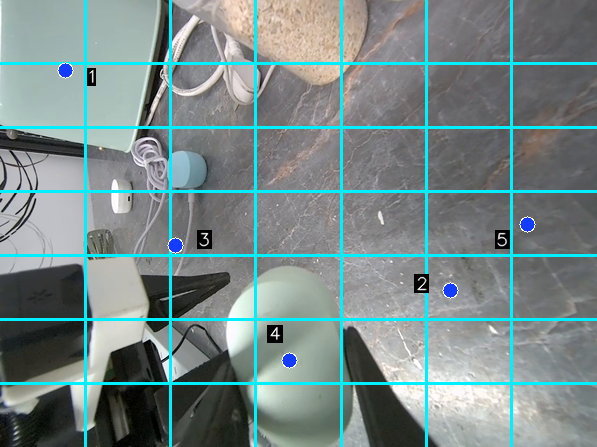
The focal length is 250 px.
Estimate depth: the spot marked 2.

16.0 cm

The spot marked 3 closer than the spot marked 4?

No

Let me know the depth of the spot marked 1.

32.9 cm

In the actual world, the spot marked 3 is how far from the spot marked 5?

40.7 cm

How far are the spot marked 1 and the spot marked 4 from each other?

45.2 cm

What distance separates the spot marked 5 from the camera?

14.1 cm

